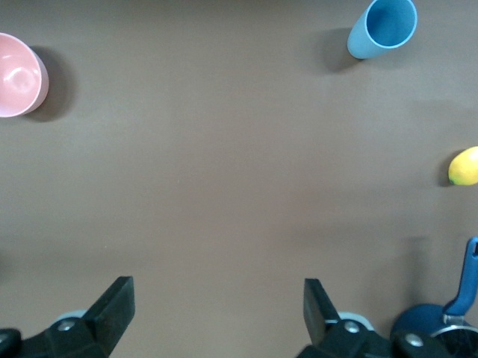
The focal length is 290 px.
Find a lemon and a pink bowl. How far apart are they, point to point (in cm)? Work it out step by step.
Lemon: pixel (464, 166), depth ≈ 51.6 cm
Pink bowl: pixel (19, 74), depth ≈ 52.2 cm
Difference in the image plane ≈ 82.5 cm
Depth difference = 52.2 − 51.6 = 0.6 cm
Total distance = √(difference in the image plane² + depth difference²) = √(82.5² + 0.6²) = 82.5 cm
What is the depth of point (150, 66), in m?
0.527
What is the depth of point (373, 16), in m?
0.484
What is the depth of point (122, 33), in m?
0.518
